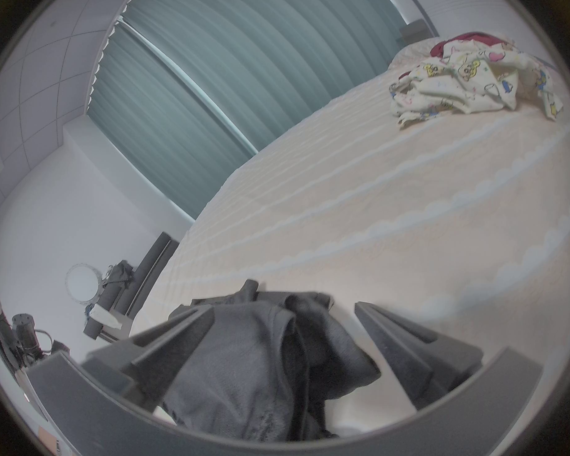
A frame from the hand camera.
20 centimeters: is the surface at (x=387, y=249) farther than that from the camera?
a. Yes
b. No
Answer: b.
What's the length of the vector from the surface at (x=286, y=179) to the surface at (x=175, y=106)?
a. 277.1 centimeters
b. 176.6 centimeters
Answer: b.
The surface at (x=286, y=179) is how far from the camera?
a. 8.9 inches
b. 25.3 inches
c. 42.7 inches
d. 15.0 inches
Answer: d.
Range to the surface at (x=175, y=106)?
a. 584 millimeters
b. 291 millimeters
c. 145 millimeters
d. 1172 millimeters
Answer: d.
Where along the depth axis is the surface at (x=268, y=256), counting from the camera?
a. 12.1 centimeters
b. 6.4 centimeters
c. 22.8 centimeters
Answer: c.
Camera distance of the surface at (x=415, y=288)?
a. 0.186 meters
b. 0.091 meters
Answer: b.
